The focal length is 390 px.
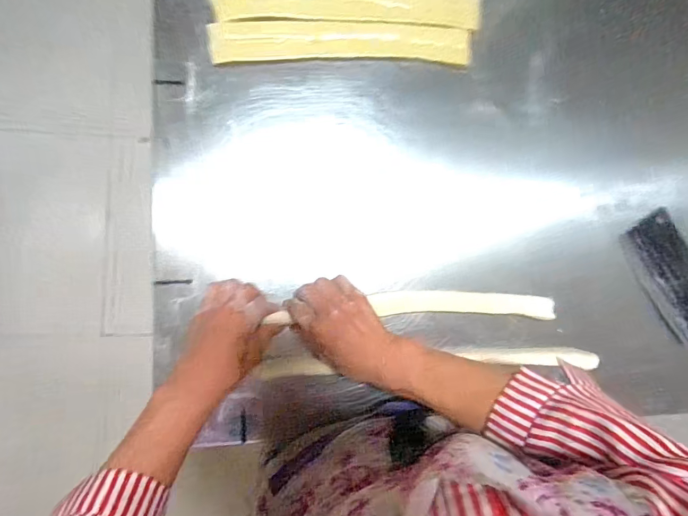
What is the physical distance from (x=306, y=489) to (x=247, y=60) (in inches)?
18.70

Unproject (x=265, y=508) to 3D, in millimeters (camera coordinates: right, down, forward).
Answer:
(-76, 244, 378)

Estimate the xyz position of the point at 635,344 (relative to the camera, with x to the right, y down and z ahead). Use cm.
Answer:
(40.4, 11.9, 53.9)

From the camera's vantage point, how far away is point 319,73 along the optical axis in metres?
0.484

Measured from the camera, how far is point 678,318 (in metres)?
0.524

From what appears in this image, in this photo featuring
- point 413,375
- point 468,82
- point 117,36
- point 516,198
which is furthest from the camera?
point 516,198

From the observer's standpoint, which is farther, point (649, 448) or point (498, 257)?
point (498, 257)

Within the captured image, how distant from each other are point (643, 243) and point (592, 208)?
0.262 feet

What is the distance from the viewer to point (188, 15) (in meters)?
0.475

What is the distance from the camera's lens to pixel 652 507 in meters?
0.189

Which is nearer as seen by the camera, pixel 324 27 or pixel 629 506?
pixel 629 506

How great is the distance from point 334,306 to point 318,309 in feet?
0.057

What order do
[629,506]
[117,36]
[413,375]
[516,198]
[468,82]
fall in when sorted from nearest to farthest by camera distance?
[629,506]
[413,375]
[117,36]
[468,82]
[516,198]

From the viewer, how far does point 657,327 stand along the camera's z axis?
53.1 centimetres

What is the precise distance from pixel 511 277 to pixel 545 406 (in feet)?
0.977

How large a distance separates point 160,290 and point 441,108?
42.4cm

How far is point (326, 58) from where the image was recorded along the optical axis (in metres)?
0.484

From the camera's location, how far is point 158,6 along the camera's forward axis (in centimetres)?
46.8

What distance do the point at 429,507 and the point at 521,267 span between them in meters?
0.433

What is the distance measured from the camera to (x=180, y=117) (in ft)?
1.481

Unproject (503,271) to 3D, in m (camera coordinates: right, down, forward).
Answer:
(0.233, 0.019, 0.568)

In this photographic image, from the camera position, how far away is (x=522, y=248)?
1.834 ft

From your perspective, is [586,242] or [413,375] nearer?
[413,375]
